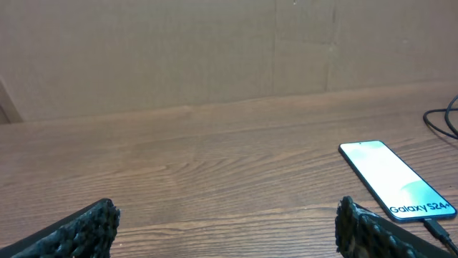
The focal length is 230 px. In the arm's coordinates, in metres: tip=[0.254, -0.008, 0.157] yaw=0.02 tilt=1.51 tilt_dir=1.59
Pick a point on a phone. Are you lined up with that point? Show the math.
Phone: at (411, 201)
Going straight down, the gripper lands: below the picture
Error right in the picture ≈ 0.218 m
Error up in the picture ≈ 0.140 m
Picture right, in the arm's axes = (cos(yaw), sin(yaw)) = (cos(0.02), sin(0.02)) = (1.000, 0.020)
Picture up, in the arm's axes = (-sin(yaw), cos(yaw)) = (-0.020, 1.000)
Move = error right × picture right + error up × picture up = 0.218 × (1.000, 0.020) + 0.140 × (-0.020, 1.000) = (0.215, 0.144) m
Target = tip + move = (0.254, -0.008) + (0.215, 0.144) = (0.469, 0.136) m
Distance to move = √(0.215² + 0.144²) = 0.259 m
Lined up (within 0.02 m)? 0.259 ≥ 0.02, so no
